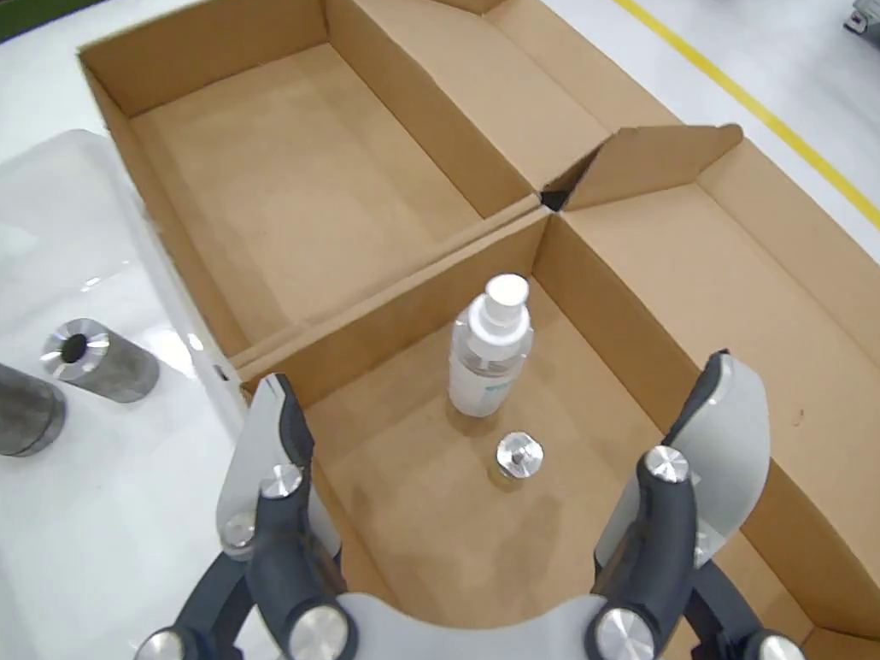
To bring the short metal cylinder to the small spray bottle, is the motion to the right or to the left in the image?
right
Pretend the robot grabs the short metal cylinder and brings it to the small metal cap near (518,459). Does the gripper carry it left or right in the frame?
right
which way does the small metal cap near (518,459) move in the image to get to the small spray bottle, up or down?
up
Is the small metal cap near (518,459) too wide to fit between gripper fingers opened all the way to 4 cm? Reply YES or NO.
NO
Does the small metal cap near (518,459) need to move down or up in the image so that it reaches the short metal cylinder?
up
